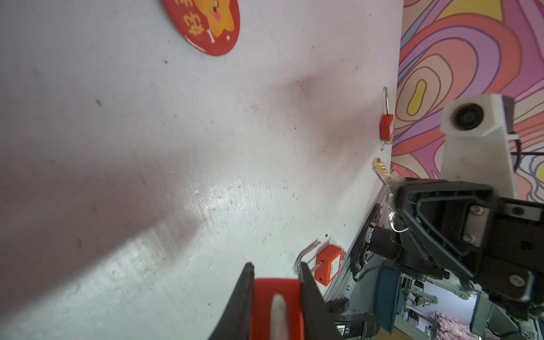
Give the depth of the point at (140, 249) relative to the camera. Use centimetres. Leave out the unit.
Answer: 10
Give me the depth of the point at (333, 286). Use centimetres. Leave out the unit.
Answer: 36
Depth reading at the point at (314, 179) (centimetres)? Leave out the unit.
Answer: 24
